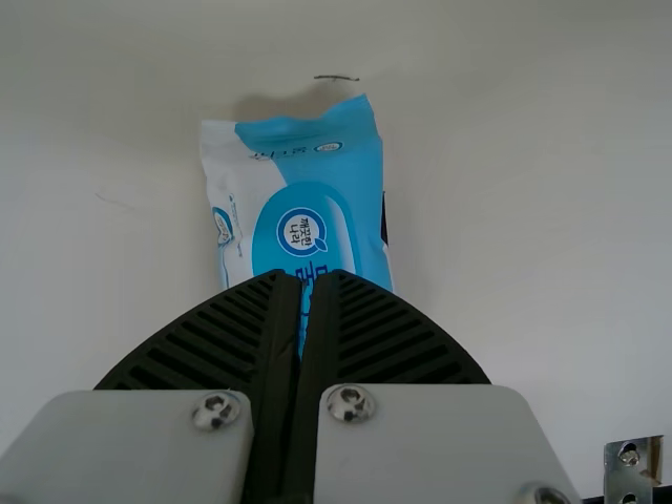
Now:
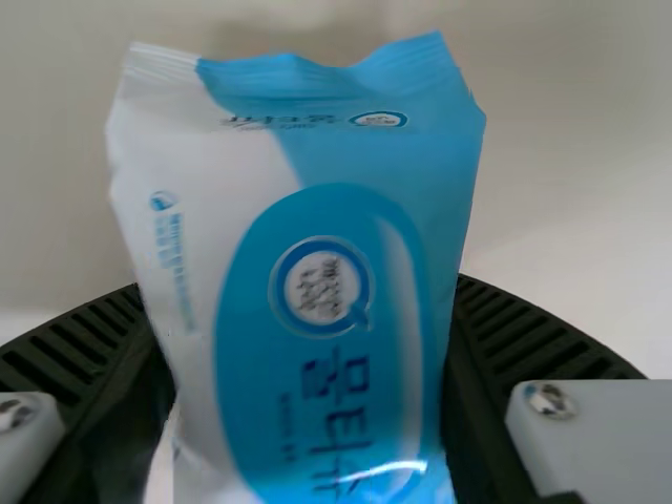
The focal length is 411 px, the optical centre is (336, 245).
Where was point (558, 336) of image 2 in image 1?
on the gripper
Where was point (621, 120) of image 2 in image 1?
out of view
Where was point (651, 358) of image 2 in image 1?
out of view
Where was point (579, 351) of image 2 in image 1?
on the gripper
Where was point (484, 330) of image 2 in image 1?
on the gripper
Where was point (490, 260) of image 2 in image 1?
out of view
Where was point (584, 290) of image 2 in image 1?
out of view
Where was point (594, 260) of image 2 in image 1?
out of view
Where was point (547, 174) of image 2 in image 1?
out of view
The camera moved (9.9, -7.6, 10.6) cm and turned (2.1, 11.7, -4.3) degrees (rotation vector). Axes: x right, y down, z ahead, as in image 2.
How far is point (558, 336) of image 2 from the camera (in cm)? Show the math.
In image 1: it moves with the camera, so can't triangulate
Depth: about 8.6 cm
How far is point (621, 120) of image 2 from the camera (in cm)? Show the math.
In image 1: out of view, so can't triangulate
Depth: about 15.7 cm
